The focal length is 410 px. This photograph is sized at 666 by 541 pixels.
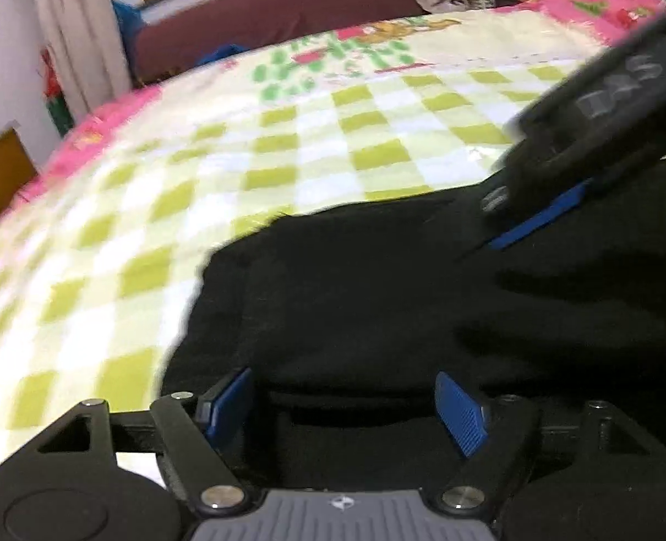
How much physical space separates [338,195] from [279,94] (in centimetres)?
41.9

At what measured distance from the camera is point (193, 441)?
0.075 meters

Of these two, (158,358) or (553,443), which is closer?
(553,443)

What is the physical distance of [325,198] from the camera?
1.153ft

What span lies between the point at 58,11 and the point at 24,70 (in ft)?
1.282

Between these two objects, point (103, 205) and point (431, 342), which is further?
point (103, 205)

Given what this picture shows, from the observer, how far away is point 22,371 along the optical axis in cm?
29.3

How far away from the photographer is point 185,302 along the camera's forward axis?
0.962 feet

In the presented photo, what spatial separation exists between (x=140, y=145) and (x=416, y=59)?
1.694ft

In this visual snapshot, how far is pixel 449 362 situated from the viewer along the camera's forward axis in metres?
0.155

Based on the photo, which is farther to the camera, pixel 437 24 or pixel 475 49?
pixel 437 24

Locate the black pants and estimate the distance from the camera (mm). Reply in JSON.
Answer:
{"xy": [449, 294], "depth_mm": 174}

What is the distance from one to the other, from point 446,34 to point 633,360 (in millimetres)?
892

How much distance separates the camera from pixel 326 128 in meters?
0.502

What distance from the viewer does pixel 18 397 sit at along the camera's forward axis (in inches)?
10.65

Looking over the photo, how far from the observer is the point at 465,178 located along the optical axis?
1.110 ft

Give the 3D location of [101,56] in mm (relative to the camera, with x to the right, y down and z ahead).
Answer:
(-1309, -1216, 1823)

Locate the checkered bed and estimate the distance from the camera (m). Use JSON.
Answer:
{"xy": [229, 157], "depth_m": 0.479}

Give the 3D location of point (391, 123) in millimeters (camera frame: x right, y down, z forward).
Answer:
(70, -178, 472)
